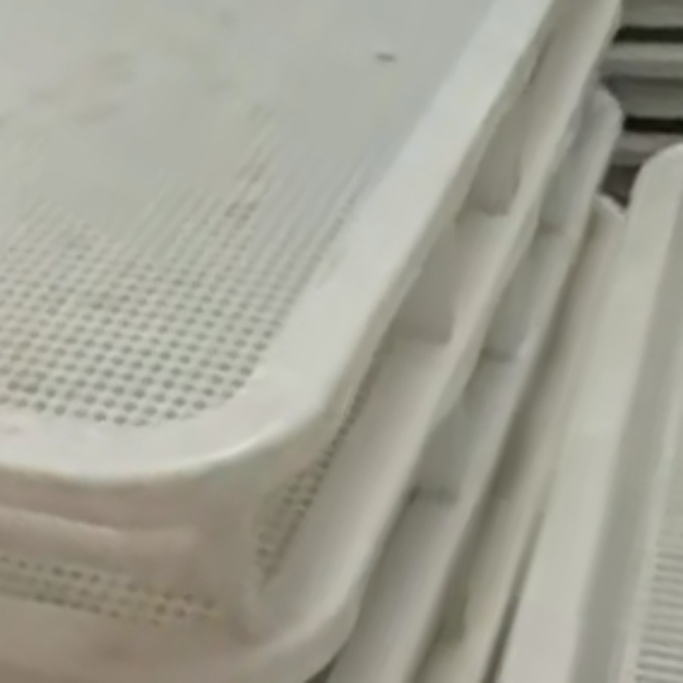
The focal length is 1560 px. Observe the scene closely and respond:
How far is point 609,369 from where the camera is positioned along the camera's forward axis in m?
0.64

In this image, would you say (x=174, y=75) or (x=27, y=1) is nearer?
(x=174, y=75)

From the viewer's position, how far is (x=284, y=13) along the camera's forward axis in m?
0.66

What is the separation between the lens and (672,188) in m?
0.73

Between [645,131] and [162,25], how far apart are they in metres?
0.45

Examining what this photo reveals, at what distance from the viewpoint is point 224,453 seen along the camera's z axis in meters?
0.35

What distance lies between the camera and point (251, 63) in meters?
0.61

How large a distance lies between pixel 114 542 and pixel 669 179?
42.7cm

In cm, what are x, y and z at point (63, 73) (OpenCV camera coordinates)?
(-11.3, -10.9, 62.5)

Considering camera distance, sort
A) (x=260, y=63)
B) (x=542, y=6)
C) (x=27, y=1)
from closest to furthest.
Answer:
1. (x=542, y=6)
2. (x=260, y=63)
3. (x=27, y=1)

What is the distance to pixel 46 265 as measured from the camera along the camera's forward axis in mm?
512

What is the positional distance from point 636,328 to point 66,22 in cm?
27.4

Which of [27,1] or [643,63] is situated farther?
[643,63]

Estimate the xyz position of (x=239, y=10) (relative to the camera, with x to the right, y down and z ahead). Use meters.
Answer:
(-0.044, -0.142, 0.662)

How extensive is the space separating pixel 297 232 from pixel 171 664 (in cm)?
16.4

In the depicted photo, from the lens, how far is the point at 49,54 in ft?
2.11

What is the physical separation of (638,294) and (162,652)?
0.35 meters

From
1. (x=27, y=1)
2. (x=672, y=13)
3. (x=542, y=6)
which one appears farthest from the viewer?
(x=672, y=13)

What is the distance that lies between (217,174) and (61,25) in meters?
0.16

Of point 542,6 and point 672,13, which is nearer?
point 542,6

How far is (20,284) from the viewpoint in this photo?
498 mm

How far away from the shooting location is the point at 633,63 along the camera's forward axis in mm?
978

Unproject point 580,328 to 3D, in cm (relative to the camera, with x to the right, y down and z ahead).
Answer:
(10.0, -0.6, 66.9)
